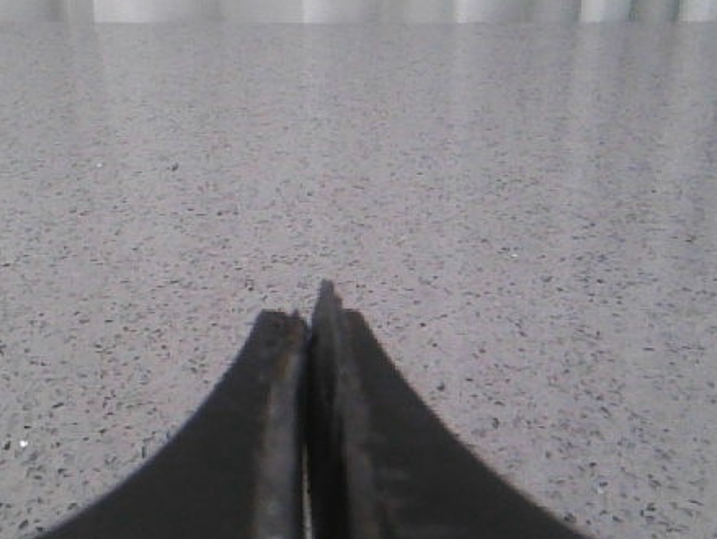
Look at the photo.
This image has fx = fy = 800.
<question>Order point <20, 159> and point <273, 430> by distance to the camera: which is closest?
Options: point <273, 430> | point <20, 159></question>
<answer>point <273, 430></answer>
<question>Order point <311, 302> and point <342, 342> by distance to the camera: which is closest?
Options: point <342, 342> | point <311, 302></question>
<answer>point <342, 342></answer>
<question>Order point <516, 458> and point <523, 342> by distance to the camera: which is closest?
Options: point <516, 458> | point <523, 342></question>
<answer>point <516, 458></answer>
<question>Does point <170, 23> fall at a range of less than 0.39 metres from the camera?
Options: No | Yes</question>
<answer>No</answer>
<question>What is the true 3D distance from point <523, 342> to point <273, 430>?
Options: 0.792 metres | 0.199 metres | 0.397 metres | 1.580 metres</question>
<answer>0.199 metres</answer>
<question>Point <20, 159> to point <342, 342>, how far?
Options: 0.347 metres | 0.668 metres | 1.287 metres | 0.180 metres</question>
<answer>0.347 metres</answer>
